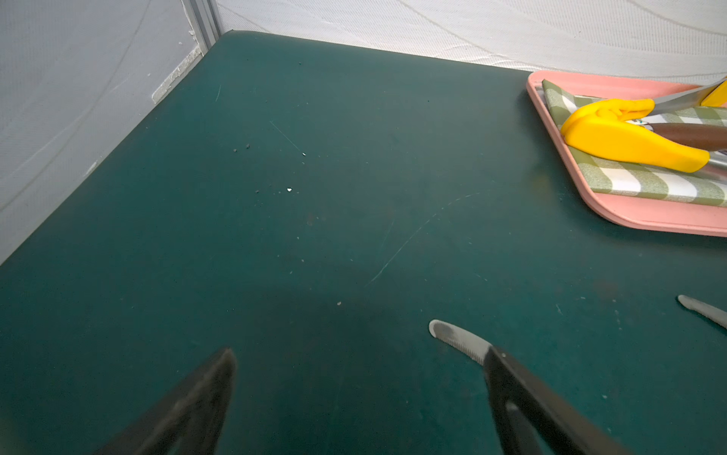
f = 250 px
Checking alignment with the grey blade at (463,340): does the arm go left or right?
right
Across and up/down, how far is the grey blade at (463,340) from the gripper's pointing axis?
right 0.061 m, down 0.039 m
